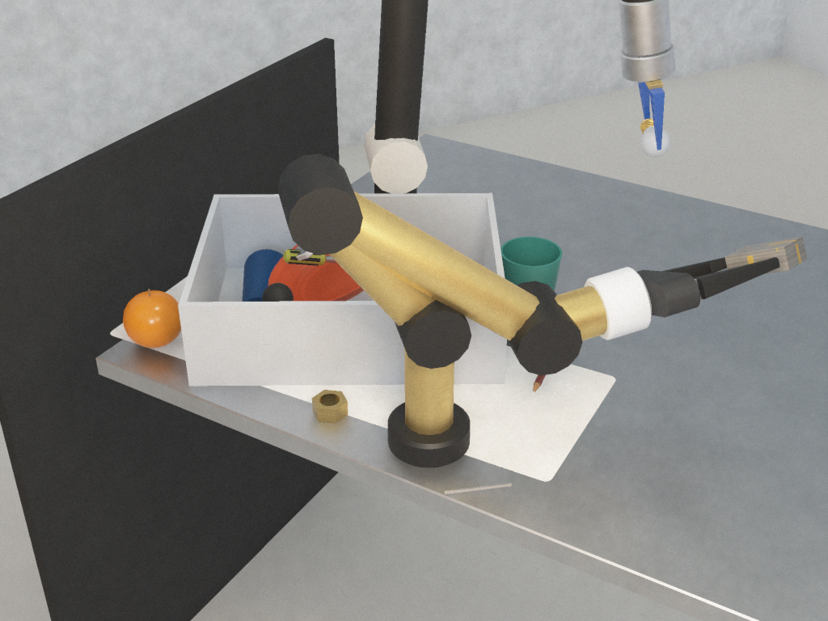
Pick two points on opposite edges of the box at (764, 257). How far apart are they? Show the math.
Actual span ≈ 8.8 cm
Edges: (726, 264), (805, 251)
Span in pixels = √((805 - 726)² + (264 - 251)²) = 80 px
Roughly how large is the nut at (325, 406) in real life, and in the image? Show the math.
Actual span ≈ 4.2 cm
Edges: (312, 406), (347, 406)
Span in pixels = 347 - 312 = 35 px
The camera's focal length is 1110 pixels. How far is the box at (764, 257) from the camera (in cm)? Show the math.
Depth = focal length × actual span / span in pixels = 1110 × 8.8 / 80 = 122.1 cm
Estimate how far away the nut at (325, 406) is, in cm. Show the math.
Depth = focal length × actual span / span in pixels = 1110 × 4.2 / 35 = 133.2 cm
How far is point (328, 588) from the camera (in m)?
2.303
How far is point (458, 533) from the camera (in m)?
2.438
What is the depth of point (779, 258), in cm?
124.2
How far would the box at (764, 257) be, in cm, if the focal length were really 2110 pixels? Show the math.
Depth = focal length × actual span / span in pixels = 2110 × 8.8 / 80 = 232.1 cm
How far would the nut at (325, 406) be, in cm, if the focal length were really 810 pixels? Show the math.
Depth = focal length × actual span / span in pixels = 810 × 4.2 / 35 = 97.2 cm
